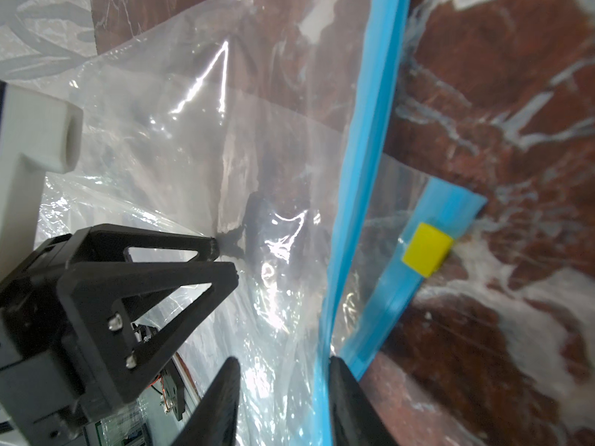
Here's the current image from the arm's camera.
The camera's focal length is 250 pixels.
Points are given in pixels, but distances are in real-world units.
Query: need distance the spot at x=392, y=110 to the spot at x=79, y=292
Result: About 13.5 cm.
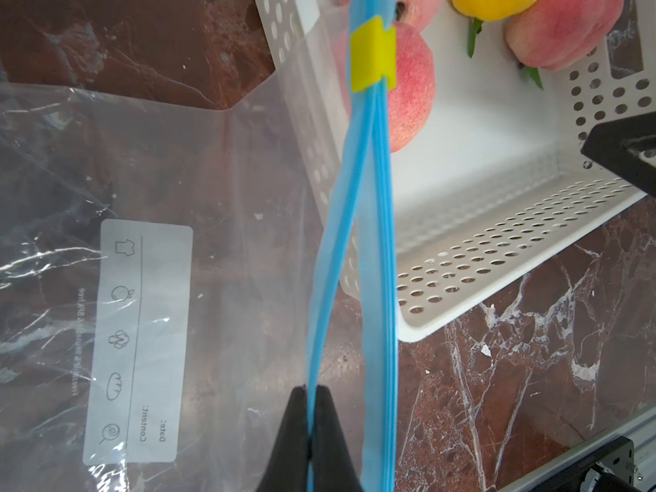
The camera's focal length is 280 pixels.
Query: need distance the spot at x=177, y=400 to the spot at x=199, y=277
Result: About 7.7 cm.
